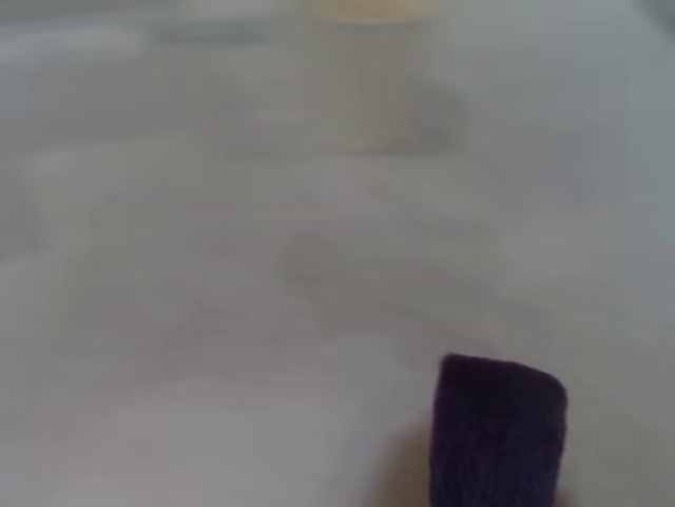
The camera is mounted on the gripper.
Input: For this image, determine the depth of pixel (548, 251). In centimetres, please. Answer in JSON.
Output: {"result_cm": 31.0}
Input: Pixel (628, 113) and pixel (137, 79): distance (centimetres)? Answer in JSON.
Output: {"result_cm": 27.7}
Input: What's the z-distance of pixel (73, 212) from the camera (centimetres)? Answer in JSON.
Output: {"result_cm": 30.0}
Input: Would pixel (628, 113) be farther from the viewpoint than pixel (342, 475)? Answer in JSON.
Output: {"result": true}
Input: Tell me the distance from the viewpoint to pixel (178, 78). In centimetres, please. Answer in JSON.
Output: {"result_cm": 35.7}
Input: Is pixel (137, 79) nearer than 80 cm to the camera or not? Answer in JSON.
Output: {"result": true}
